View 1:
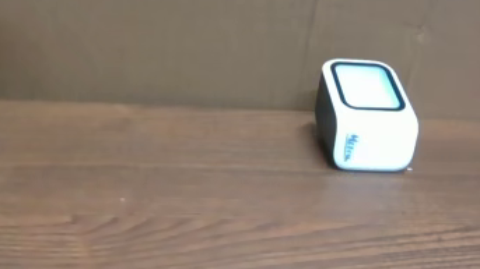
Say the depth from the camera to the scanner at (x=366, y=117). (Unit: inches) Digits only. 19.3
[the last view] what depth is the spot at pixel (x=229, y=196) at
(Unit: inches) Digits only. 17.3
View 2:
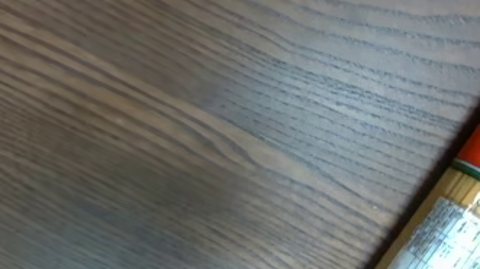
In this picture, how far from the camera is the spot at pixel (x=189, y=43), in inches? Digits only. 9.7
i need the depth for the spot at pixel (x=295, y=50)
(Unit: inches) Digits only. 9.8
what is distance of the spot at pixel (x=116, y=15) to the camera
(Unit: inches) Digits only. 9.5
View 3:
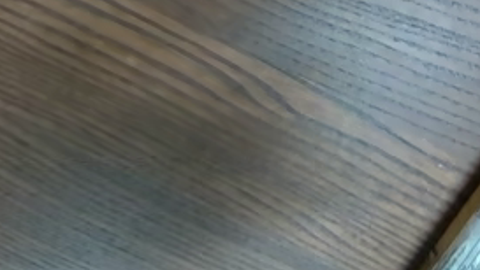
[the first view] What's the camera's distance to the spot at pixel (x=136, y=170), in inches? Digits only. 18.2
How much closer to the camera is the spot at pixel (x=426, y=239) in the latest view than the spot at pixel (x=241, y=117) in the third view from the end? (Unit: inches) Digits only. 13.5
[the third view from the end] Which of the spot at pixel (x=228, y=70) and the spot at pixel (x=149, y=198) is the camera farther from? spot at pixel (x=228, y=70)
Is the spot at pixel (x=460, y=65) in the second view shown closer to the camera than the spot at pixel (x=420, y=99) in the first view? Yes.
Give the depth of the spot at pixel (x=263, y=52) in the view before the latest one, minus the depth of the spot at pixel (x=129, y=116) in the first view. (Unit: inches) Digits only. -13.0
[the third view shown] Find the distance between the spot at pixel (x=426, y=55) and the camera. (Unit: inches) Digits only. 9.8
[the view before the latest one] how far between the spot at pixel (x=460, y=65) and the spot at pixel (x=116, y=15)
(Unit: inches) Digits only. 7.1
